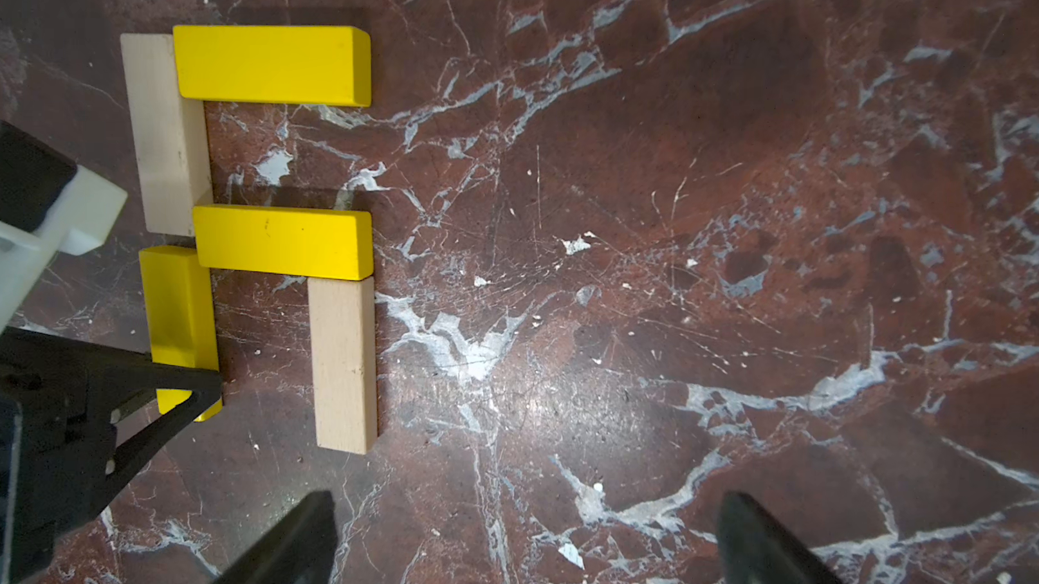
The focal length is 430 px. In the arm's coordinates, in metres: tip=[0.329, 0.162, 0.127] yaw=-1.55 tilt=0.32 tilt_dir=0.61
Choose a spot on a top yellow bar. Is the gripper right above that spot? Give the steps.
Top yellow bar: pixel (271, 63)
Spot straight below the gripper: (574, 320)
Error right in the image ≈ -0.137 m
Error up in the image ≈ 0.111 m
Image right, in the arm's axes = (cos(yaw), sin(yaw)) = (cos(-1.55), sin(-1.55)) = (0.021, -1.000)
Image up, in the arm's axes = (-sin(yaw), cos(yaw)) = (1.000, 0.021)
Move = error right × image right + error up × image up = -0.137 × (0.021, -1.000) + 0.111 × (1.000, 0.021) = (0.108, 0.139) m
New position = tip + move = (0.329, 0.162) + (0.108, 0.139) = (0.437, 0.301) m
Distance to move = √(0.108² + 0.139²) = 0.176 m
Lined up (within 0.02 m)? 0.176 ≥ 0.02, so no
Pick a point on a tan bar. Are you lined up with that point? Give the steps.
Tan bar: pixel (344, 366)
Spot straight below the gripper: (574, 320)
Error right in the image ≈ -0.116 m
Error up in the image ≈ -0.026 m
Image right, in the arm's axes = (cos(yaw), sin(yaw)) = (cos(-1.55), sin(-1.55)) = (0.021, -1.000)
Image up, in the arm's axes = (-sin(yaw), cos(yaw)) = (1.000, 0.021)
Move = error right × image right + error up × image up = -0.116 × (0.021, -1.000) + (-0.026) × (1.000, 0.021) = (-0.028, 0.115) m
New position = tip + move = (0.329, 0.162) + (-0.028, 0.115) = (0.301, 0.277) m
Distance to move = √((-0.028)² + 0.115²) = 0.118 m
Lined up (within 0.02 m)? 0.118 ≥ 0.02, so no
